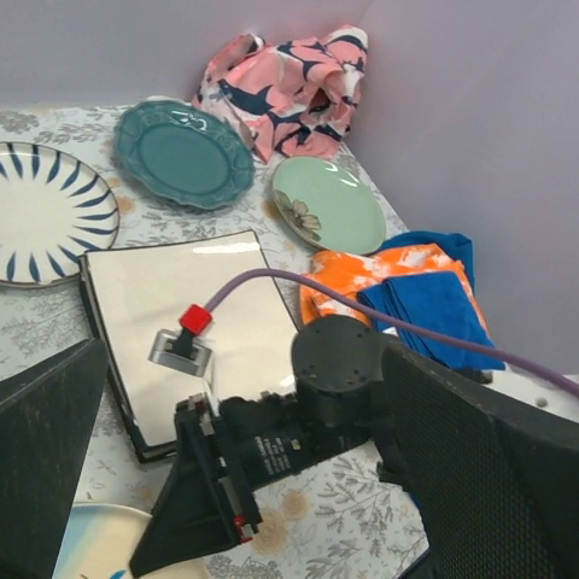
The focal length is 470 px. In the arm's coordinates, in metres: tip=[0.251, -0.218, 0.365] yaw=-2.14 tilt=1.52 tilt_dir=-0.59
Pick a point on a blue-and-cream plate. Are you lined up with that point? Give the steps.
Blue-and-cream plate: at (103, 533)
Going straight down, the gripper lands at: (87, 528)
Gap right in the picture ≈ 0.013 m
Gap up in the picture ≈ -0.004 m
Picture right, in the arm's axes = (cos(yaw), sin(yaw)) = (cos(-2.14), sin(-2.14)) = (-0.539, -0.842)
Picture up, in the arm's axes = (-sin(yaw), cos(yaw)) = (0.842, -0.539)
Move = gap right · picture right + gap up · picture up = 0.013 · (-0.539, -0.842) + (-0.004) · (0.842, -0.539) = (-0.010, -0.009) m
Target = tip + move = (0.251, -0.218) + (-0.010, -0.009) = (0.241, -0.227) m
Distance to move = √((-0.010)² + (-0.009)²) = 0.013 m
Lined up (within 0.02 m)? 0.013 < 0.02, so yes
